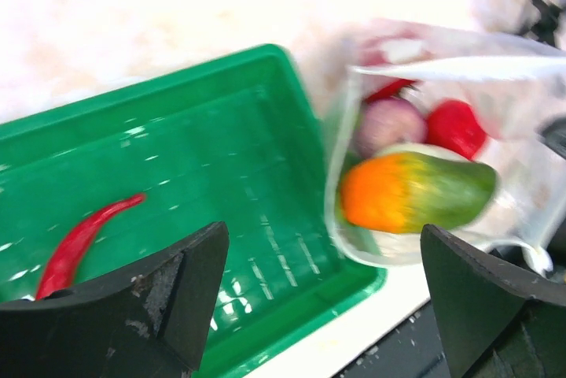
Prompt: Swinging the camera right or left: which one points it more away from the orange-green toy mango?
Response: left

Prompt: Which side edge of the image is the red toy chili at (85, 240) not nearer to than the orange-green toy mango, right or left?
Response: right

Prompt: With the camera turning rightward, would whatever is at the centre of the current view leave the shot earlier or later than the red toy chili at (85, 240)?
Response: later

